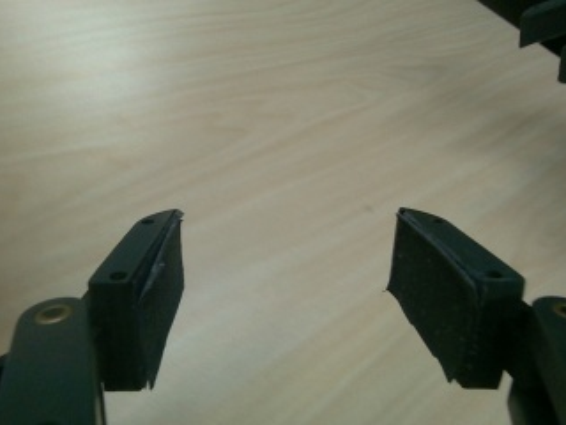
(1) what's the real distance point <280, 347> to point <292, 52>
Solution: 249mm
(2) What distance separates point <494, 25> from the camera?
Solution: 483mm
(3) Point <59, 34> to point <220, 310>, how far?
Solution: 232mm
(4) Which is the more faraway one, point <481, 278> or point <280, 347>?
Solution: point <280, 347>
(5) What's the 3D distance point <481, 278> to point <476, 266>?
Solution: 4mm
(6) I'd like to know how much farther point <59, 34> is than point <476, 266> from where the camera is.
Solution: 187mm
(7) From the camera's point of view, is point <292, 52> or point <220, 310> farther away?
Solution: point <292, 52>
